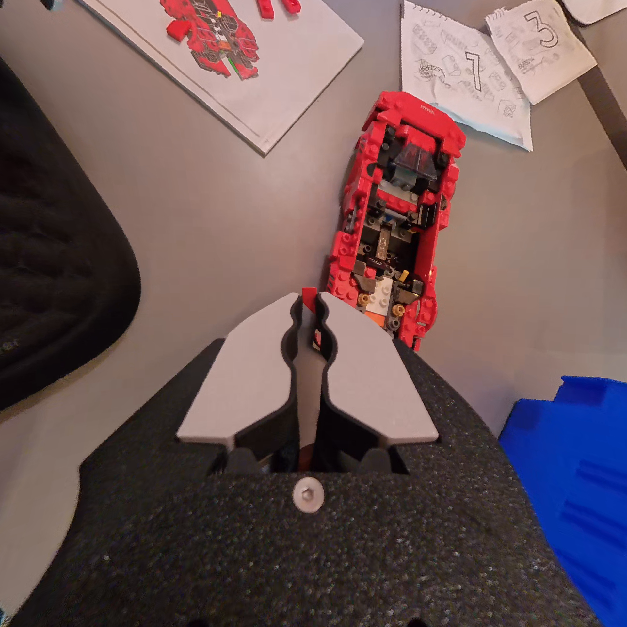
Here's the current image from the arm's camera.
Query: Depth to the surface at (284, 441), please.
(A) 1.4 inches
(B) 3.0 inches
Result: (B) 3.0 inches
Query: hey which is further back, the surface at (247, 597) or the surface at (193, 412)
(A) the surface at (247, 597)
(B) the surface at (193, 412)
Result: (B) the surface at (193, 412)
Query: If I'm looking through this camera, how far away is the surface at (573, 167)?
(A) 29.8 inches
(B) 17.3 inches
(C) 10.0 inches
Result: (C) 10.0 inches
